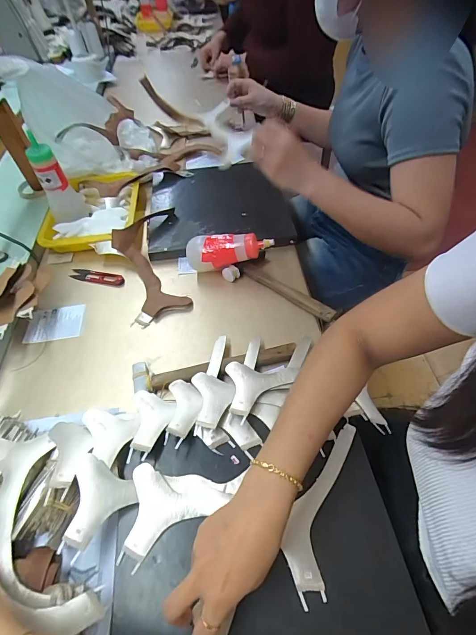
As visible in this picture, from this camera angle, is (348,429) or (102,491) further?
(348,429)

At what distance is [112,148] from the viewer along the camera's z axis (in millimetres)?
838

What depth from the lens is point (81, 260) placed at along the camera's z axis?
712 millimetres

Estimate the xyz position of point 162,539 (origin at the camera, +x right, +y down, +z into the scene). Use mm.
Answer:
(-84, 246, 382)

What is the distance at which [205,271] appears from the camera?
2.163 feet

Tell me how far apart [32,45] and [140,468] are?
5.558ft

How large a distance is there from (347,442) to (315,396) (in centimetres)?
11.9

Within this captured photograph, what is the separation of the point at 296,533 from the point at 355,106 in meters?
0.696

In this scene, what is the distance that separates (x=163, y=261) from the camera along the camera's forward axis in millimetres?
686

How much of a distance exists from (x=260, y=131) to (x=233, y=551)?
0.542m

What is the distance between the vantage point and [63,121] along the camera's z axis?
2.444ft

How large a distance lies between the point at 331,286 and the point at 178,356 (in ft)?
1.332

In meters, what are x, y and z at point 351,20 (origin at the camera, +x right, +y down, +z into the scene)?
(0.181, -0.475, 0.551)

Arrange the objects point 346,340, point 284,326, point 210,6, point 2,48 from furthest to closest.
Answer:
point 210,6, point 2,48, point 284,326, point 346,340

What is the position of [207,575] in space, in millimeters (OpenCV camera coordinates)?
(-26, 225, 299)

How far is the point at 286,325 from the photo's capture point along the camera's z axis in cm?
58.2

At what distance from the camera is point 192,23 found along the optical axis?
173.5cm

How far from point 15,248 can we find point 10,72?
1.069 ft

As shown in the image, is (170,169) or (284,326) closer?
(284,326)

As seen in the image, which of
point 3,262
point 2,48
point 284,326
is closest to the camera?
point 284,326

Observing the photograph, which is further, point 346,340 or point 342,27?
point 342,27

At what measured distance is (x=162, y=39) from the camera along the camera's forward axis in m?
1.623

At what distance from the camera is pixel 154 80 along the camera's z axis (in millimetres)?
1396
